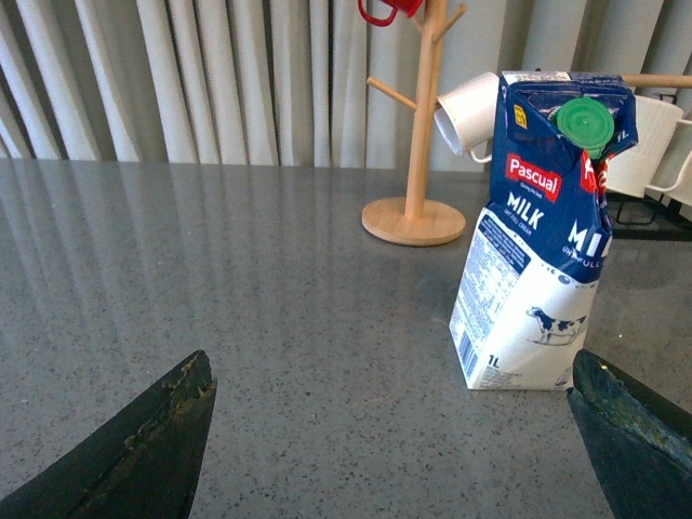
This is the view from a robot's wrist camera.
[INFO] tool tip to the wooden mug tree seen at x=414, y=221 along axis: 15.9 in
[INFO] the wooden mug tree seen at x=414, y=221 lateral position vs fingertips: right by 3.0 in
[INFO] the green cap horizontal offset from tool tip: right by 4.5 in
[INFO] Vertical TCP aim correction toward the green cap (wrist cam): up
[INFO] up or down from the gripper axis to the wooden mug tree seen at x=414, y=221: down
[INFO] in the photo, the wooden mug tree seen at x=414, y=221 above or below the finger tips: above
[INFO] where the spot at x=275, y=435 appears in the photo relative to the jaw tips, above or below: below
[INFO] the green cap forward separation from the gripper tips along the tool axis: 5.9 in
